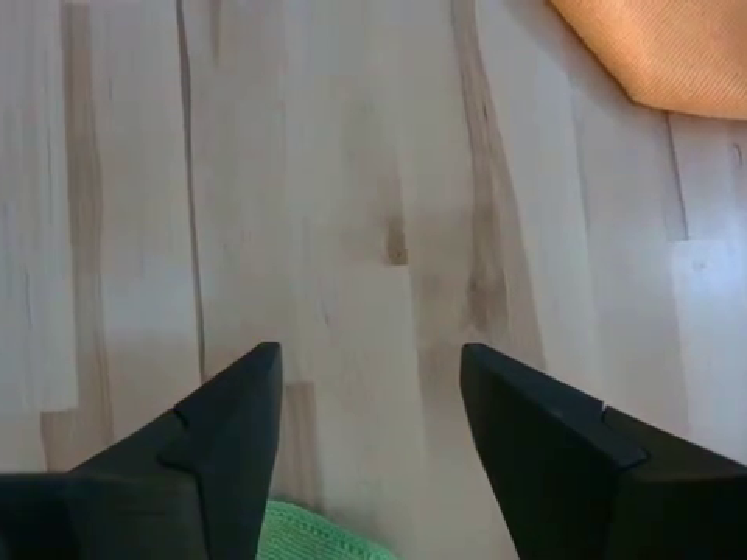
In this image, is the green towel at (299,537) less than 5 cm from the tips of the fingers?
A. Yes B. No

B

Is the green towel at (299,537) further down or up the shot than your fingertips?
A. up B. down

B

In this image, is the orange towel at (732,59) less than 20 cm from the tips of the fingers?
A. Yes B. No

B

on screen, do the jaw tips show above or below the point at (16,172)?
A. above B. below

B

